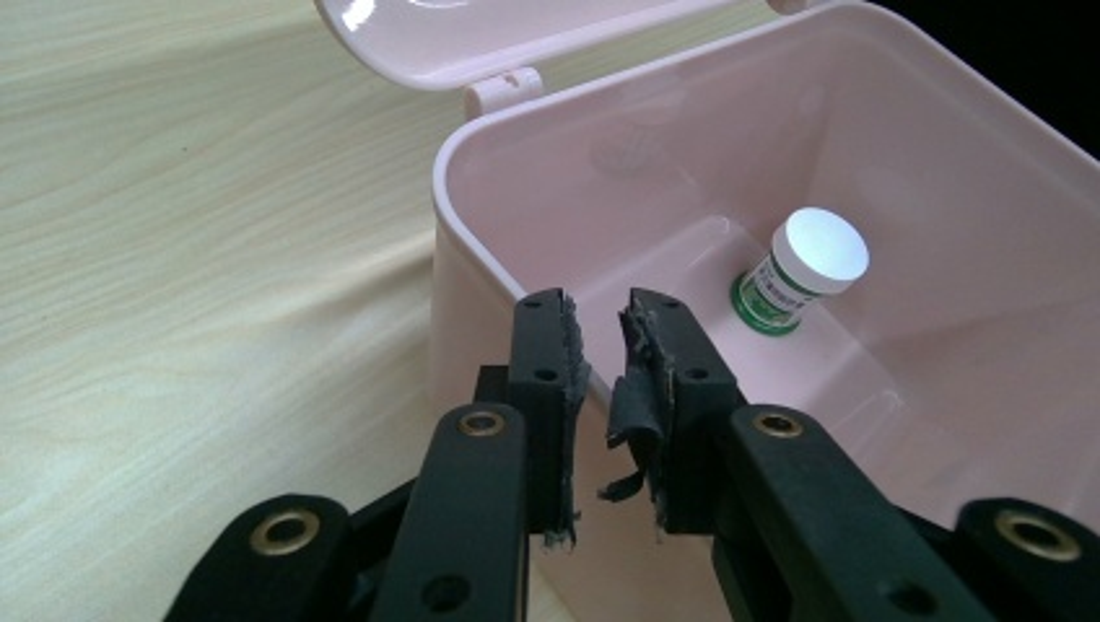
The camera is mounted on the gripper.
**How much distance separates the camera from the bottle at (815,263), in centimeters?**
I'd say 24.2 cm.

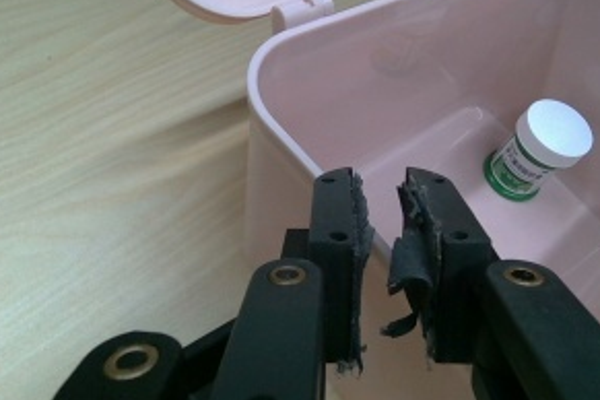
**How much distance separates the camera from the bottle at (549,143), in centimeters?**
I'd say 24.2 cm.

